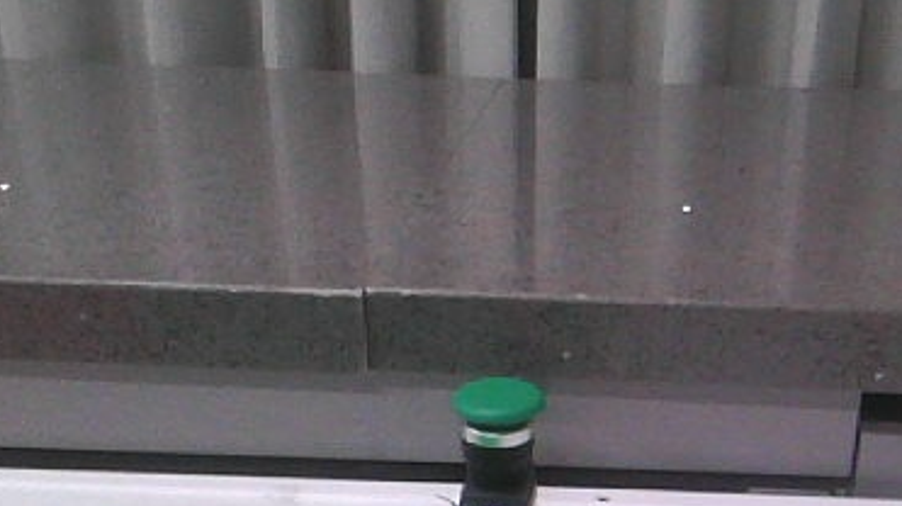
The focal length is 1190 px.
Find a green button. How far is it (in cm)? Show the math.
Pixel: (499, 405)
Opposite edges: (453, 403), (545, 403)
Apparent span = 545 - 453 = 92 px
True span ≈ 3.6 cm
Depth = focal length · true span / apparent span = 1190 · 3.6 / 92 = 46.6 cm
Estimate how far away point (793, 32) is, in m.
1.089
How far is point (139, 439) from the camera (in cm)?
57.5
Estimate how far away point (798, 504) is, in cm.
55.4
